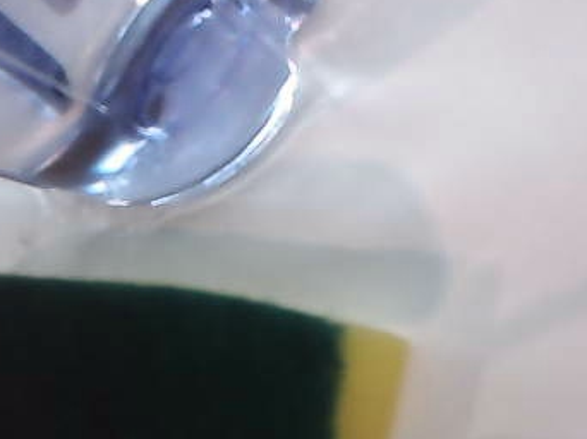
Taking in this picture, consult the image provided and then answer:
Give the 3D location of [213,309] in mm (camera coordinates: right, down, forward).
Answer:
(-11, 12, 108)

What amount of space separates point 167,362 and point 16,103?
0.125 feet

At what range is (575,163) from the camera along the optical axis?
0.344 ft

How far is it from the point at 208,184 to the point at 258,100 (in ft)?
0.055

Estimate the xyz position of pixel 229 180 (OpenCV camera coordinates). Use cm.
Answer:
(-1.0, -0.6, 12.3)

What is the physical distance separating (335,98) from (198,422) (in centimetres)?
5.1

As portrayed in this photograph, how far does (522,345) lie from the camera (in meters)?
0.103

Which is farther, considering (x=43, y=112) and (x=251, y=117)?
(x=251, y=117)

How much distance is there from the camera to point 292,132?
12.0 centimetres

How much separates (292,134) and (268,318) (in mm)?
29

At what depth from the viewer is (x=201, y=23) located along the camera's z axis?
0.097 meters

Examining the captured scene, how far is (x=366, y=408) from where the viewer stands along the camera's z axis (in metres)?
0.108

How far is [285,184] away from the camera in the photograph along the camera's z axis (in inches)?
4.70

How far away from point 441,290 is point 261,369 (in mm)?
27

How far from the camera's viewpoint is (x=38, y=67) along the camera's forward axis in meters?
0.086

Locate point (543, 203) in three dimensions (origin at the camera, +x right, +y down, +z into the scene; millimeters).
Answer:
(35, -2, 106)

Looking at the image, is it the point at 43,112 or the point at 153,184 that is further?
the point at 153,184

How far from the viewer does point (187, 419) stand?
0.105 meters

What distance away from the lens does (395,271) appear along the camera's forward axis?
111 mm
